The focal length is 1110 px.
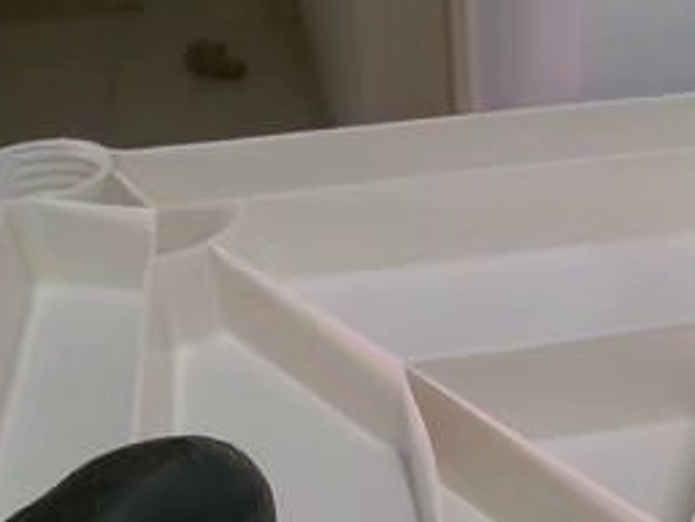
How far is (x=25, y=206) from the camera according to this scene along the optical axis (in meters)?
0.379

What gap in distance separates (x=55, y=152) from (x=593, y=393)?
0.206m

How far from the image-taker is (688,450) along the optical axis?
27.6cm

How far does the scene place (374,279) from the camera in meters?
0.372

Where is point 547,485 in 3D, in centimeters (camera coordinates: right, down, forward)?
(4.8, 5.4, 25.9)

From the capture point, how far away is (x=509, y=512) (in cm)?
26.1

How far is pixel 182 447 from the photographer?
3.72 inches

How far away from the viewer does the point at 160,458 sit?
9.0 centimetres

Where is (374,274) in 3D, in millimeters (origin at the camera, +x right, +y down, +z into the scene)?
(10, 5, 375)

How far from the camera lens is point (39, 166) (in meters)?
0.396

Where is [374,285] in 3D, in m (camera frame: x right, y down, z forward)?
(0.010, 0.008, 0.369)

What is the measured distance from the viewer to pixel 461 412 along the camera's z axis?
282 millimetres

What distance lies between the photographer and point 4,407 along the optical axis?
310 millimetres
